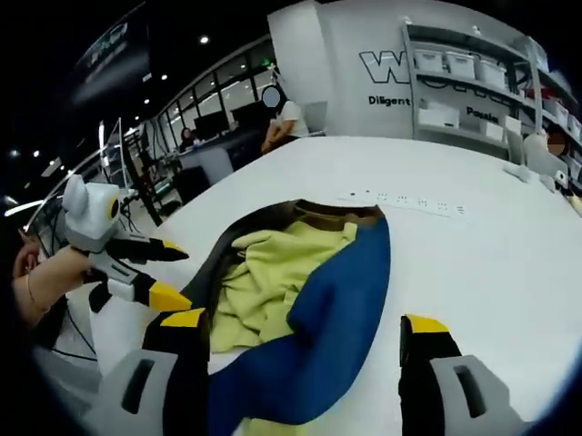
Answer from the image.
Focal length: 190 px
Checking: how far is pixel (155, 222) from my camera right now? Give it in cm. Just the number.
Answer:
63.6
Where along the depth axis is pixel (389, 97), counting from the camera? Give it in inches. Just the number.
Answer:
69.5
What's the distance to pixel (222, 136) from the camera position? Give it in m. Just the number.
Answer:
2.353
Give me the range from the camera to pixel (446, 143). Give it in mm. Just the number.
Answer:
1616
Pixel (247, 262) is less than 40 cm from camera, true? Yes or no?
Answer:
Yes.
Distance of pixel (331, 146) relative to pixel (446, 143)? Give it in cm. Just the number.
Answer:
192.6
